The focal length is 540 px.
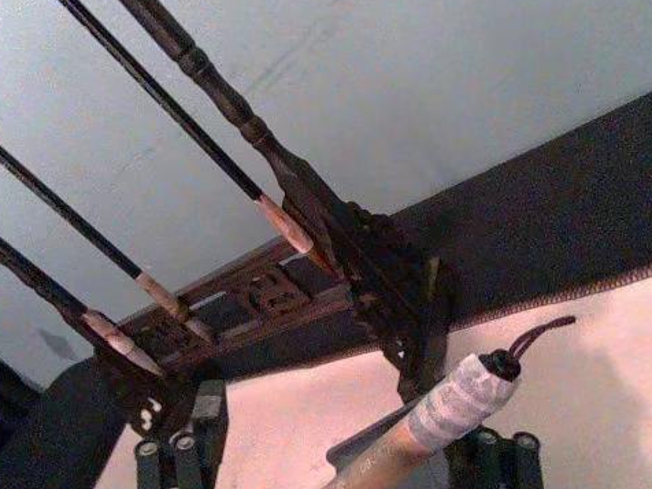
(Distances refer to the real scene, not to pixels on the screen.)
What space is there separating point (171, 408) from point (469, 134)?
1.076 ft

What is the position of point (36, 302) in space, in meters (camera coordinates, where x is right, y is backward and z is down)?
(-0.431, -0.787, 0.086)

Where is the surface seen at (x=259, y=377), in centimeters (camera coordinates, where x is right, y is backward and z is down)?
(-5.3, -43.2, 10.6)

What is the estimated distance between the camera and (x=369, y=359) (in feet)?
1.157

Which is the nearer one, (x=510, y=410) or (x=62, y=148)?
(x=510, y=410)

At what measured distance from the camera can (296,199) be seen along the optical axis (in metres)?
0.268

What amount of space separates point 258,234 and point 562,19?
33.1 centimetres

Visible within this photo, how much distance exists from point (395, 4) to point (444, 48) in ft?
0.148

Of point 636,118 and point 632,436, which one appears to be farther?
point 636,118

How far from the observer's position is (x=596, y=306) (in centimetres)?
25.9

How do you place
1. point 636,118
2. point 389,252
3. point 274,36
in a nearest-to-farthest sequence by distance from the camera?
point 389,252
point 636,118
point 274,36

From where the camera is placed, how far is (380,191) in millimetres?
467

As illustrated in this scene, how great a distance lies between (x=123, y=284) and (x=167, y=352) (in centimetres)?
29.8

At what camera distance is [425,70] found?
1.255 ft

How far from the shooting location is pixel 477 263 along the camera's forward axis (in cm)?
34.9

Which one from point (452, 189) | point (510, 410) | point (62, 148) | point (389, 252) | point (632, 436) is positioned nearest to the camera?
point (632, 436)

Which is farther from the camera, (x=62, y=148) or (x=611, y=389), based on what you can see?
(x=62, y=148)

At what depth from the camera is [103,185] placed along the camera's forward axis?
56.2cm

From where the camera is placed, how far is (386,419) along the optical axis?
22.8 centimetres

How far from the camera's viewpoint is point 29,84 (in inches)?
19.33

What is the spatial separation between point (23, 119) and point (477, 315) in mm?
476

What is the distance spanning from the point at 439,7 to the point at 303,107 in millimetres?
131

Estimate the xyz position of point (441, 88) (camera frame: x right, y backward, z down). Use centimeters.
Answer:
(8.3, -38.8, -11.3)
